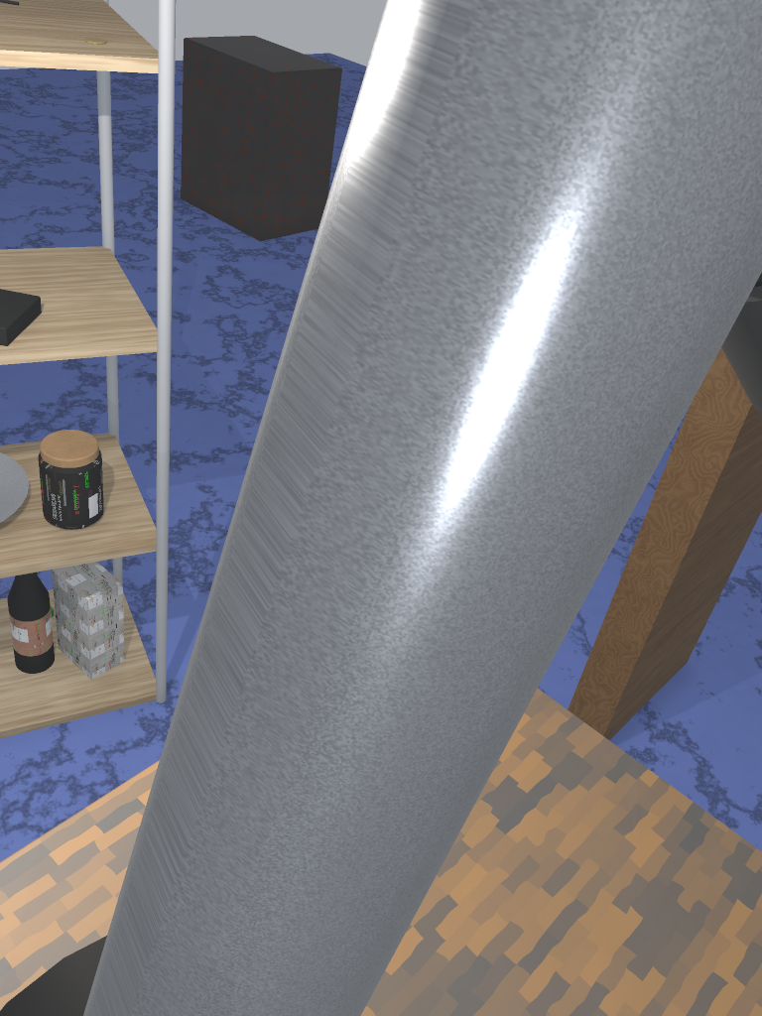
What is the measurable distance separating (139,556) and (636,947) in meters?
1.37

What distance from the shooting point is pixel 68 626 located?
1.45 meters

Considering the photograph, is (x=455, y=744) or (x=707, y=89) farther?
(x=455, y=744)

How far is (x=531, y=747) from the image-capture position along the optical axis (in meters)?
0.63

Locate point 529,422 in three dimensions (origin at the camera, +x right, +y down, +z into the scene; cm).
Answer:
(1.9, -1.1, 11.5)

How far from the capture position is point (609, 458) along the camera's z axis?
12.2cm

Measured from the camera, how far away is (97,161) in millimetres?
3480

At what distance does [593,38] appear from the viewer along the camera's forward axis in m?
0.10

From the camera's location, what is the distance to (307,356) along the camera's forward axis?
5.07 inches

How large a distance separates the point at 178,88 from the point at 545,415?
16.150 feet

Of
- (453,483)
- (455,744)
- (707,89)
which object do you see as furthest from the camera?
(455,744)

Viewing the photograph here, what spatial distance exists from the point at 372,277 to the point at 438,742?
0.07m

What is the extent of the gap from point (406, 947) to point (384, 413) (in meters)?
0.46

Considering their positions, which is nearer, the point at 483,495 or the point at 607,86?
the point at 607,86

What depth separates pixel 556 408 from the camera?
0.375 feet

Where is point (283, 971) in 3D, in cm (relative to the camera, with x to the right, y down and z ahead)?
(-1.8, 8.5, 16.8)

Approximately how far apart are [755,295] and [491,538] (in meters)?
0.17

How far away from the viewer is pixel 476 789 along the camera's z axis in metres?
0.16

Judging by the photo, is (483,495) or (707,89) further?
(483,495)

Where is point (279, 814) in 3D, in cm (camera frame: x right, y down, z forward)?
(-1.7, 5.0, 15.0)

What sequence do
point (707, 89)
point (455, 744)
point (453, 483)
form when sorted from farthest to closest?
point (455, 744) → point (453, 483) → point (707, 89)

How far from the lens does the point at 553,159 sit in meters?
0.10

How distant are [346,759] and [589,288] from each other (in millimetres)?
80
